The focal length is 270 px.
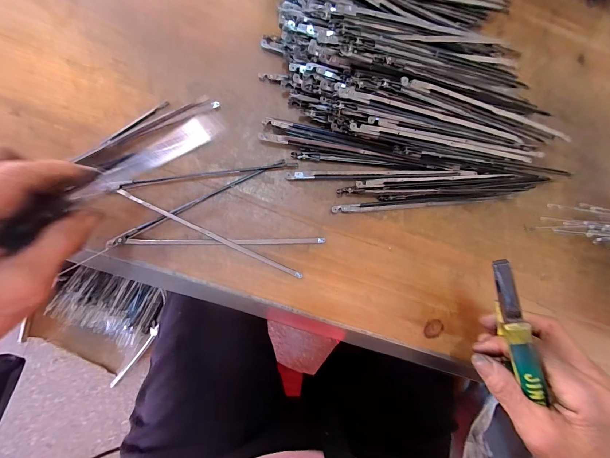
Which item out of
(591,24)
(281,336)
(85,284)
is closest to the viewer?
(591,24)

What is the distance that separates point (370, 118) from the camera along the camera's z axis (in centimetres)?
23.9

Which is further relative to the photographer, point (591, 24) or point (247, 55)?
point (591, 24)

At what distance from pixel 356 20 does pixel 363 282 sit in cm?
23.3

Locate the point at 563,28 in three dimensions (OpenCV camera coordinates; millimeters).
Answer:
(282, -219, 299)

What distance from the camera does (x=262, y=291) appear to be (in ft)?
0.840

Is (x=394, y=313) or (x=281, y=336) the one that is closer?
(x=394, y=313)

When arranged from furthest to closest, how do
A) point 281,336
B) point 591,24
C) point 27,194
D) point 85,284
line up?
point 281,336, point 85,284, point 591,24, point 27,194

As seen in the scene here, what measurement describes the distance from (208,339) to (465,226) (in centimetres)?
33.6

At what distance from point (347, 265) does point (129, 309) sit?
76.2cm

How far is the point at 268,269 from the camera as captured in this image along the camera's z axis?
258 millimetres

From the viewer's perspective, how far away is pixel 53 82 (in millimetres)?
238

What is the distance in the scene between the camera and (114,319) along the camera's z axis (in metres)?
0.769

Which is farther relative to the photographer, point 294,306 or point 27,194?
point 294,306

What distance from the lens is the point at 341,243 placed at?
26.4 centimetres

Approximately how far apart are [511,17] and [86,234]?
0.450 metres

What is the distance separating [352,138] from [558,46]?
0.859 feet

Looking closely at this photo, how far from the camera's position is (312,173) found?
264 mm

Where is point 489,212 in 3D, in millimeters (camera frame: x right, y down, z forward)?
(191, -18, 283)

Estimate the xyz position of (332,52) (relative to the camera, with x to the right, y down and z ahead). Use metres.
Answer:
(0.023, -0.148, 0.231)

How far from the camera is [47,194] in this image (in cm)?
16.2

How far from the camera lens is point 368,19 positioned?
23.7 cm

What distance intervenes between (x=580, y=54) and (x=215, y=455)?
61.5 cm
